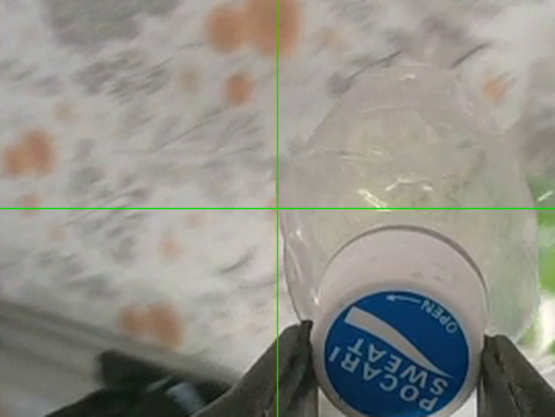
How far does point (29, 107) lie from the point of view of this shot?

69.8 cm

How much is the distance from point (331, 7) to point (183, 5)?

12.2 cm

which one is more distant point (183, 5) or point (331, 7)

point (183, 5)

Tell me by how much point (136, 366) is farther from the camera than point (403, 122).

49.1 cm

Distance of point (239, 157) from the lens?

55.4 cm

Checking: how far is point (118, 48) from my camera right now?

60.9 cm

